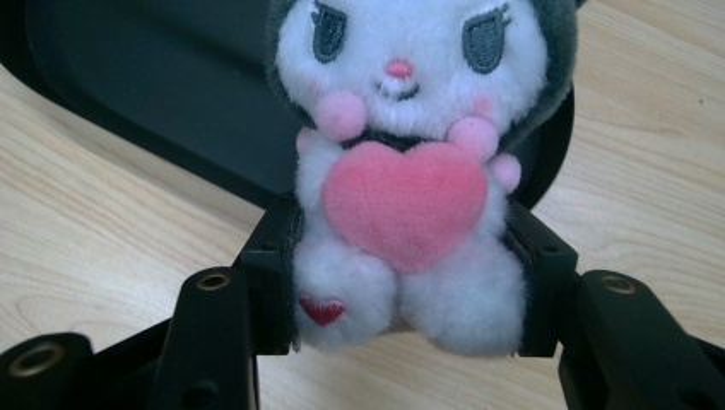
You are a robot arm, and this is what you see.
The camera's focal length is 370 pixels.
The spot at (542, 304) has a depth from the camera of 7.7 cm.
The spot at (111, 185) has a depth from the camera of 18.9 cm.
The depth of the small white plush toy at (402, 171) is 7.2 cm.
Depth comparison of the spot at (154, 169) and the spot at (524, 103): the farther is the spot at (154, 169).
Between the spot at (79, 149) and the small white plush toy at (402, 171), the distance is 19.6 cm.
